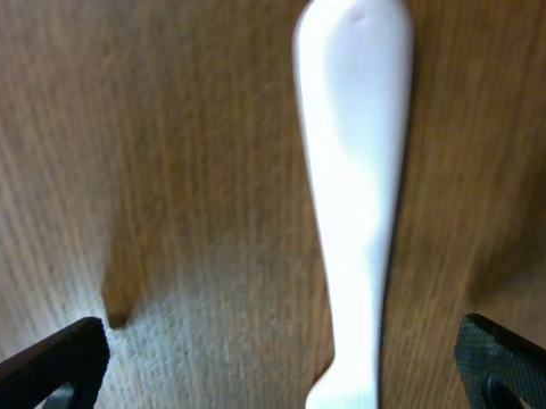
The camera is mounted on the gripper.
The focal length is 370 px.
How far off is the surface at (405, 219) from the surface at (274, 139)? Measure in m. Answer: 0.038 metres
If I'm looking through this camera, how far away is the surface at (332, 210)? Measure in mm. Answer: 85 millimetres
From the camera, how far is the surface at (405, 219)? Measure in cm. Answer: 9.1 centimetres
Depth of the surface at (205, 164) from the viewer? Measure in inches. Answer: 3.4 inches
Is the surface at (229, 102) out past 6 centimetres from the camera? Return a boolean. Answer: true
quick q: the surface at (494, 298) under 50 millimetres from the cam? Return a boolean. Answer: false
